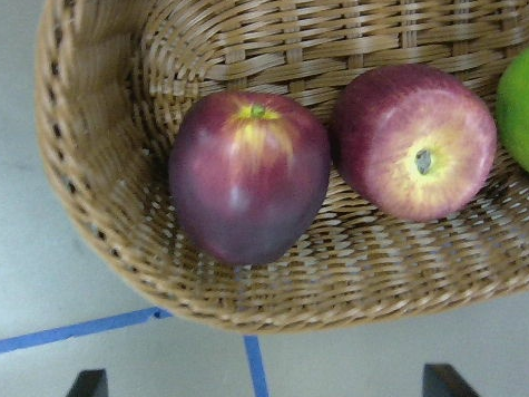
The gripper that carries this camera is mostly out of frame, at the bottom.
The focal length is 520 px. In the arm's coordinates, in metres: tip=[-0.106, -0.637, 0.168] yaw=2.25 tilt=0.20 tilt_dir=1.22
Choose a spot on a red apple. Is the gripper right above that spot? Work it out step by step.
Red apple: pixel (250, 157)
Spot straight below the gripper: (229, 261)
Error right in the picture: about 0.008 m
Error up in the picture: about 0.053 m
Picture right, in the arm's axes = (cos(yaw), sin(yaw)) = (cos(2.25), sin(2.25)) = (-0.628, 0.778)
Picture up, in the arm's axes = (-sin(yaw), cos(yaw)) = (-0.778, -0.628)
Move = error right * picture right + error up * picture up = 0.008 * (-0.628, 0.778) + 0.053 * (-0.778, -0.628) = (-0.046, -0.027) m
Target = tip + move = (-0.106, -0.637) + (-0.046, -0.027) = (-0.152, -0.664) m
Length of the move = sqrt((-0.046)^2 + (-0.027)^2) = 0.053 m
Lined up (within 0.02 m)? 0.053 >= 0.02, so no
